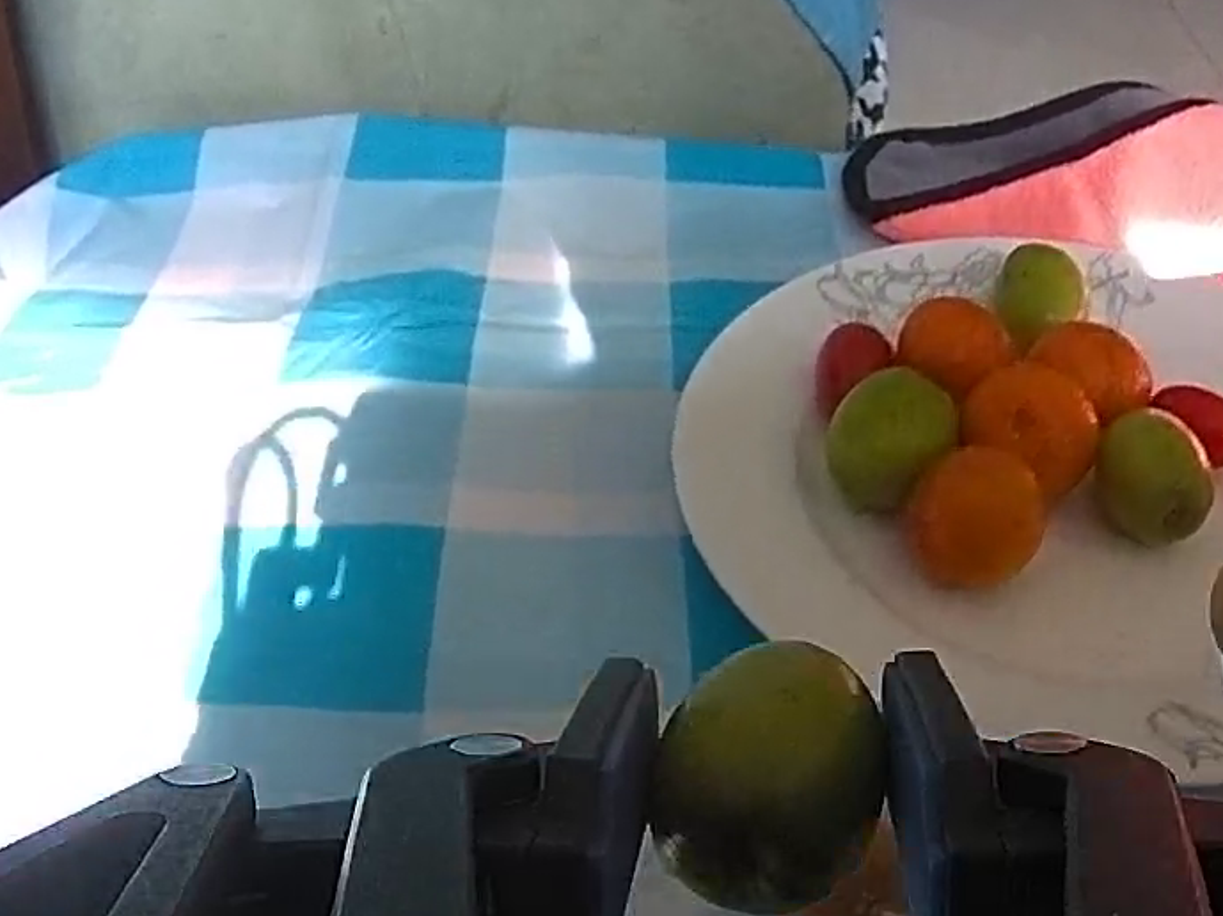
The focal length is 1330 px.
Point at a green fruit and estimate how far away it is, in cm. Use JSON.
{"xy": [771, 796], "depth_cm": 12.6}
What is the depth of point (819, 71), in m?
0.478
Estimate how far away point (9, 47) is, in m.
0.409
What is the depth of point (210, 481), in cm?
31.7
